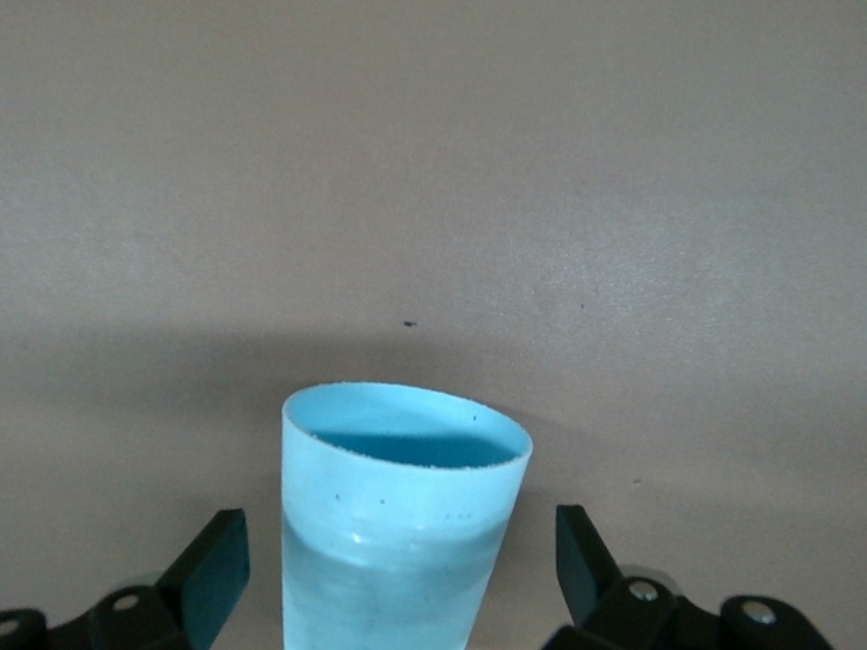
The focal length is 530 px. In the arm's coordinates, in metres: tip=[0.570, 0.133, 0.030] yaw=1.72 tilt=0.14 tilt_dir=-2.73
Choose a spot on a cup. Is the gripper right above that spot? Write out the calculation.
Cup: pixel (398, 530)
Where the gripper would land: (402, 517)
Gap right in the picture ~ 0.002 m
Gap up in the picture ~ 0.009 m, after correcting for the viewing angle (in raw pixels, the point is below the landing spot)
Picture right, in the arm's axes = (cos(yaw), sin(yaw)) = (cos(1.72), sin(1.72)) = (-0.149, 0.989)
Picture up, in the arm's axes = (-sin(yaw), cos(yaw)) = (-0.989, -0.149)
Move = gap right * picture right + gap up * picture up = 0.002 * (-0.149, 0.989) + 0.009 * (-0.989, -0.149) = (-0.009, 0.001) m
Goal = tip + move = (0.570, 0.133) + (-0.009, 0.001) = (0.561, 0.134) m
Length of the move = sqrt((-0.009)**2 + 0.001**2) = 0.009 m
Lined up (within 0.02 m)? 0.009 < 0.02, so yes
